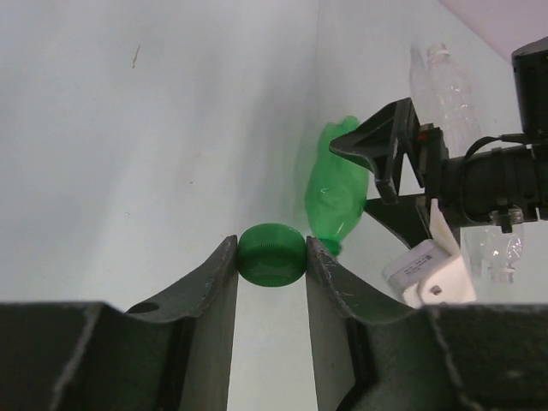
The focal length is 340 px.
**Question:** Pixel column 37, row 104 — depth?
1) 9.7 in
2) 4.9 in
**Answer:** 1

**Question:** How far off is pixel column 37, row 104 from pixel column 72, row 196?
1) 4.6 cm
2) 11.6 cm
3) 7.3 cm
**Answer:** 3

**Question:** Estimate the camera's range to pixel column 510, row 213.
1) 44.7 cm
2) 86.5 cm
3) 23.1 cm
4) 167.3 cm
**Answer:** 3

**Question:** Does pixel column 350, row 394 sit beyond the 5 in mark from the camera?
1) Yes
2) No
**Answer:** 2

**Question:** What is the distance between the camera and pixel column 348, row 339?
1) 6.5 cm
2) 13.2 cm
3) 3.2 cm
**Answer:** 1

